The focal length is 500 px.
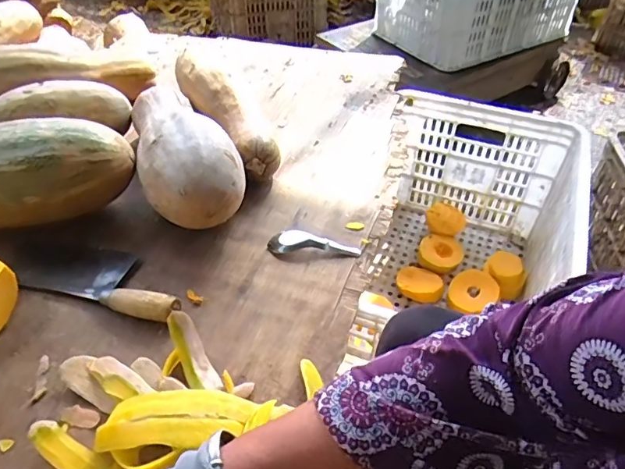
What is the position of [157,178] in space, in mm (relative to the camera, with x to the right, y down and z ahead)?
(-191, -69, 617)

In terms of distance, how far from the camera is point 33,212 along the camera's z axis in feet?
2.103

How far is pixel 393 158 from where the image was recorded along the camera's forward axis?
0.779 metres

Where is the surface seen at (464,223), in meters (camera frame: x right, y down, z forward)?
(0.321, -0.023, 1.040)

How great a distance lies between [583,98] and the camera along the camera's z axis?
55.76 inches

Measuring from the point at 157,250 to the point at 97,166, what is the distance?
0.426 feet

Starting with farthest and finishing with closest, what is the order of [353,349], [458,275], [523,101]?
[523,101]
[458,275]
[353,349]

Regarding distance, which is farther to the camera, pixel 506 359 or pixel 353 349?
pixel 353 349

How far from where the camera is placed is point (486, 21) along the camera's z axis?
117.7 cm

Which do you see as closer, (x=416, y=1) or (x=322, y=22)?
(x=416, y=1)

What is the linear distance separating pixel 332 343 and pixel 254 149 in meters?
0.308

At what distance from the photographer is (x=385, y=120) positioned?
859mm

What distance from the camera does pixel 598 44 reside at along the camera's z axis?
5.122 feet

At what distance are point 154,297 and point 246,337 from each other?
112 mm

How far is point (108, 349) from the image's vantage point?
0.555 metres

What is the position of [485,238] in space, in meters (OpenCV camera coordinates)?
(0.362, 0.008, 1.028)

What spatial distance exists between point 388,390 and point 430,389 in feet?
0.084

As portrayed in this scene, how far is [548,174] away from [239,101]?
1.906 feet

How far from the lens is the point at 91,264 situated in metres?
0.640

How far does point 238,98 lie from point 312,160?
0.154 m

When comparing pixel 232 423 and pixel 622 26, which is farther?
pixel 622 26

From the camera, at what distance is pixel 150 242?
67.6cm

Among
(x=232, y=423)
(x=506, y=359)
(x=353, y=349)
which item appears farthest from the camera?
(x=353, y=349)
